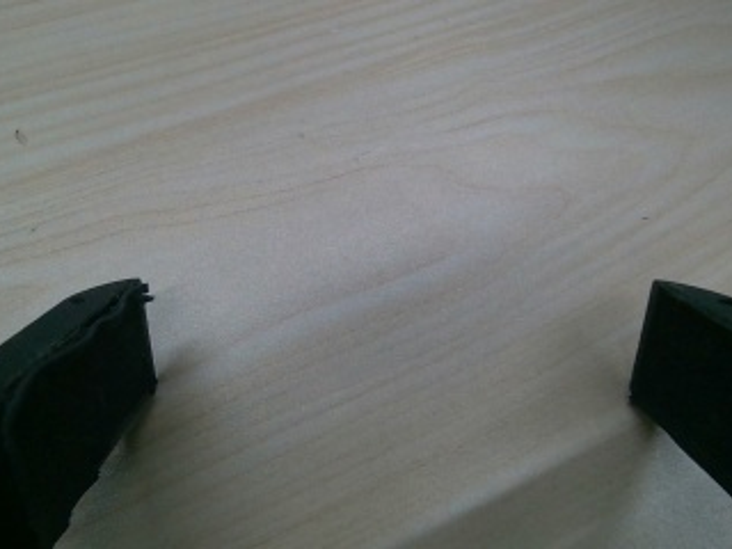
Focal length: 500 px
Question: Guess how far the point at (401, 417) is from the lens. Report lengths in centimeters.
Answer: 9.6 centimeters

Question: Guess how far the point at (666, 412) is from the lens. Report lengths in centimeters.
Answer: 8.1 centimeters

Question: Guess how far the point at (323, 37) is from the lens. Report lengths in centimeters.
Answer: 14.0 centimeters

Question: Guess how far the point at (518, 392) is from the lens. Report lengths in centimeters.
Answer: 9.8 centimeters

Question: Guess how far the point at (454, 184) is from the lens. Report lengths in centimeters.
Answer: 11.9 centimeters

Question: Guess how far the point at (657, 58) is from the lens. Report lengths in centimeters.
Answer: 14.2 centimeters

